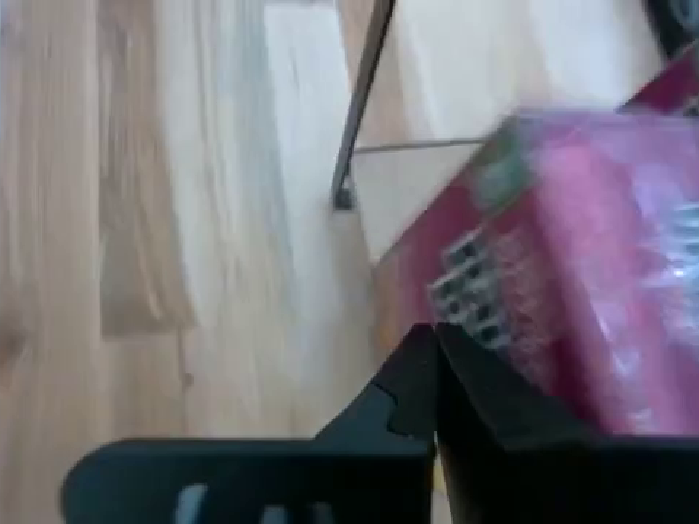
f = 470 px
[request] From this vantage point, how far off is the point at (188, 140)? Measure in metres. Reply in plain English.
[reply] Seen from the camera, the point at (188, 140) lies at a depth of 0.241 m.
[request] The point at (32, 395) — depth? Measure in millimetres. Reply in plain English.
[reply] In this image, the depth of the point at (32, 395) is roughly 201 mm.
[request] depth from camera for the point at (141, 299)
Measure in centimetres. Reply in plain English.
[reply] The range from the camera to the point at (141, 299) is 21.7 cm.
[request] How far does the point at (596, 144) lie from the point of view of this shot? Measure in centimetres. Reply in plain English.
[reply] From where the picture was taken, the point at (596, 144) is about 9.0 cm away.
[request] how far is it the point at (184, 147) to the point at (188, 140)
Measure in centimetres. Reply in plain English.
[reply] The Euclidean distance from the point at (184, 147) to the point at (188, 140) measures 0.5 cm.
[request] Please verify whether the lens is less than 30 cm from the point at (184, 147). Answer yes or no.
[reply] Yes
